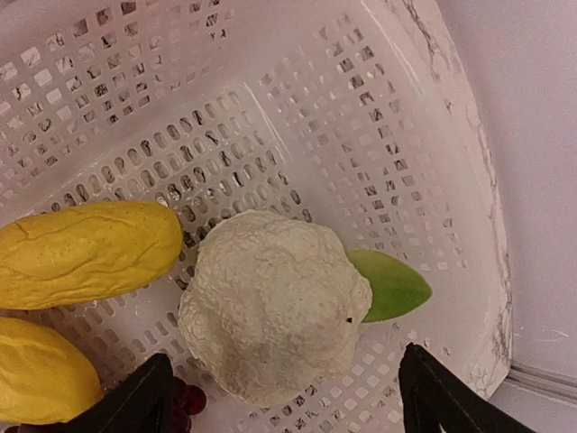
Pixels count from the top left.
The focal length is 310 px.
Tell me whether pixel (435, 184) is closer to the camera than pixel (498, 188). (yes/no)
Yes.
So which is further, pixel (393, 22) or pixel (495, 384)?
Pixel (495, 384).
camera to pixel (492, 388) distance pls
0.376 meters.
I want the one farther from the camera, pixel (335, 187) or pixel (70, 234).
Pixel (335, 187).
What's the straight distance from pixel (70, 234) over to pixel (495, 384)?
0.592 meters.
